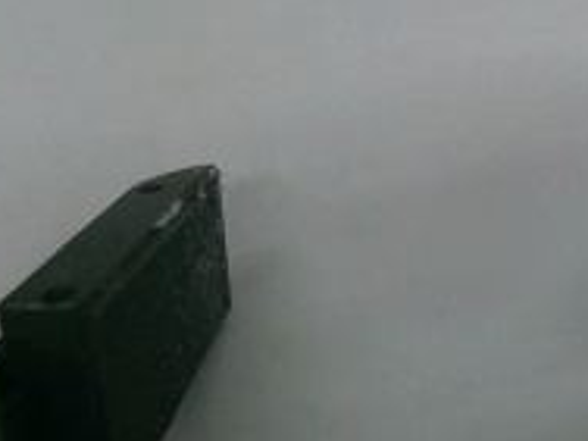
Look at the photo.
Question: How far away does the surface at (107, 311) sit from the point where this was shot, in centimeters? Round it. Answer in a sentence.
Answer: The estimated depth of the surface at (107, 311) from the camera is 7 cm.

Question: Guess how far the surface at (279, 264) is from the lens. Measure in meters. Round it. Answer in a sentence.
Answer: The camera sees the surface at (279, 264) at a depth of 0.12 m.

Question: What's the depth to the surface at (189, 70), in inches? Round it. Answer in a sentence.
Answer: Along the camera's viewing axis, the surface at (189, 70) is 5 in out.

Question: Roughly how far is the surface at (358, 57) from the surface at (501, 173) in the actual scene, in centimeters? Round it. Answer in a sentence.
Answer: The vector from the surface at (358, 57) to the surface at (501, 173) has a length of 4 cm.

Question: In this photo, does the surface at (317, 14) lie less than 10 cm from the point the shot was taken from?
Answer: no

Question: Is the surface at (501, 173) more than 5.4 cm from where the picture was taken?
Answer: yes

